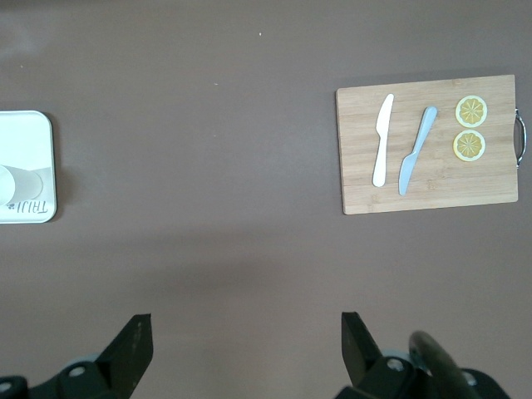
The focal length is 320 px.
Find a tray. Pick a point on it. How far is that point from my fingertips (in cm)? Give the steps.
Where the fingertips would meet: pixel (246, 317), depth ≈ 16.4 cm
Tray: pixel (29, 138), depth ≈ 62.8 cm
Forward = object depth - fingertip depth = 62.8 - 16.4 = 46.4 cm
Right of the fingertips ≈ -45.9 cm
Down from the fingertips ≈ -18.3 cm
Straight-line distance = √(forward² + right² + down²) = √(46.4² + (-45.9)² + (-18.3)²) = 67.8 cm
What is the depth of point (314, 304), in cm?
64.5
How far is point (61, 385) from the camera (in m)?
0.097
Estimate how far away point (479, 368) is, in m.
0.647
